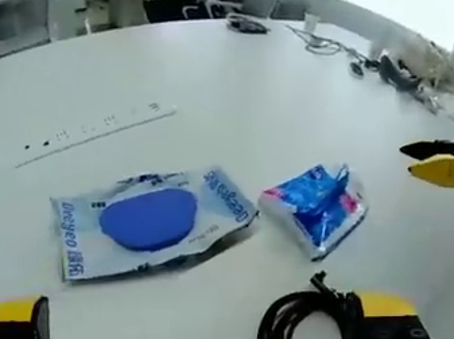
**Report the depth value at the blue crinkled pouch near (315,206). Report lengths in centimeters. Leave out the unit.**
31

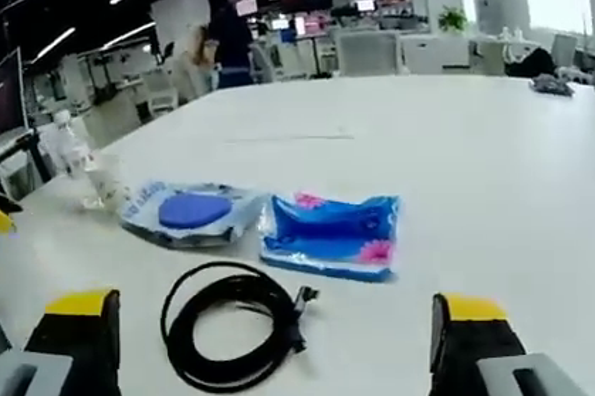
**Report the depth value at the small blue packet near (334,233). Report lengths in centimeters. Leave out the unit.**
28

